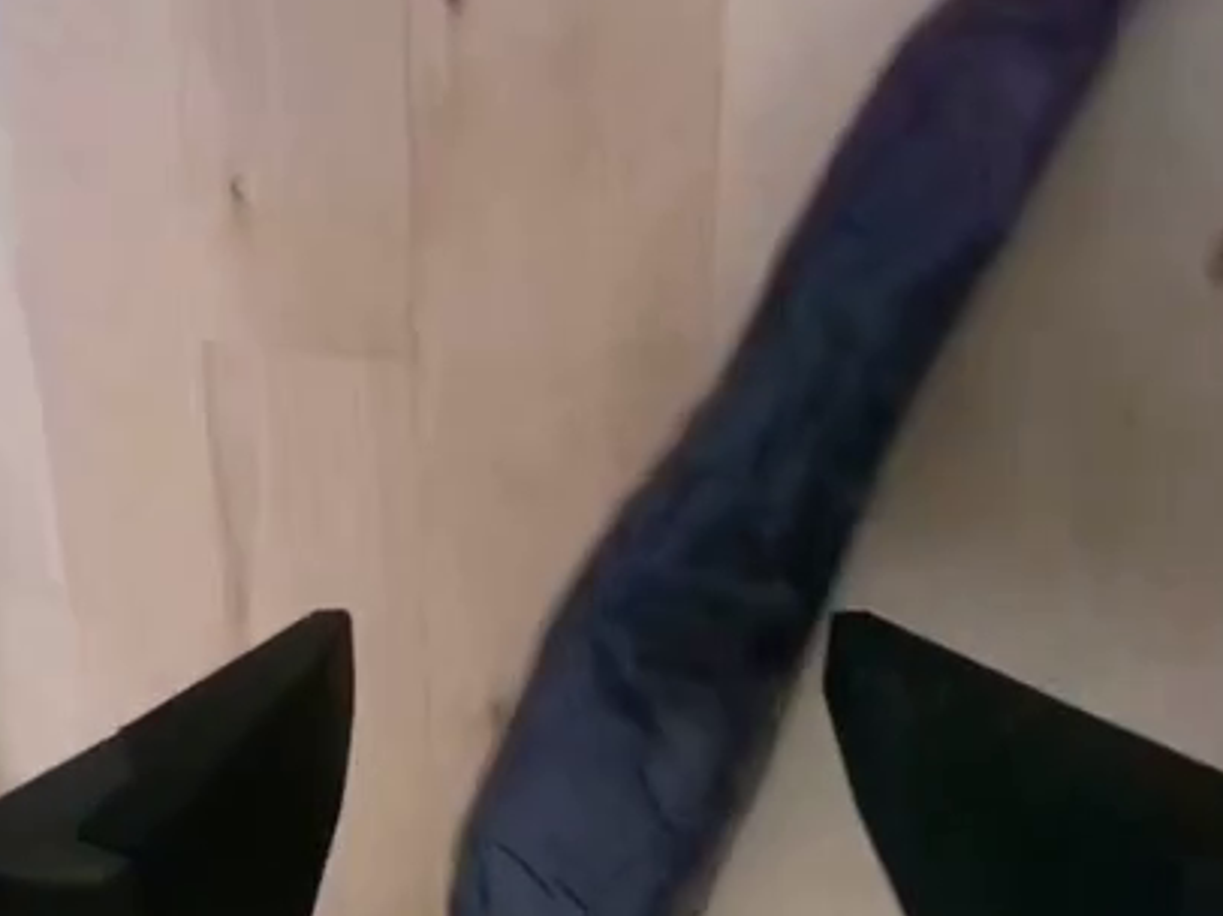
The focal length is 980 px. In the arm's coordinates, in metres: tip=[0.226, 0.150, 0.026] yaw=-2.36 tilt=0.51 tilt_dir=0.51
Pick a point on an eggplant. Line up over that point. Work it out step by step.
Eggplant: pixel (908, 242)
Where the gripper would land: (687, 582)
Error right in the picture: about 0.028 m
Error up in the picture: about 0.047 m
Picture right, in the arm's axes = (cos(yaw), sin(yaw)) = (cos(-2.36), sin(-2.36)) = (-0.710, -0.704)
Picture up, in the arm's axes = (-sin(yaw), cos(yaw)) = (0.704, -0.710)
Move = error right * picture right + error up * picture up = 0.028 * (-0.710, -0.704) + 0.047 * (0.704, -0.710) = (0.013, -0.053) m
Target = tip + move = (0.226, 0.150) + (0.013, -0.053) = (0.239, 0.097) m
Length of the move = sqrt(0.013^2 + (-0.053)^2) = 0.055 m
Lined up before moving (within 0.02 m)? 0.055 >= 0.02, so no
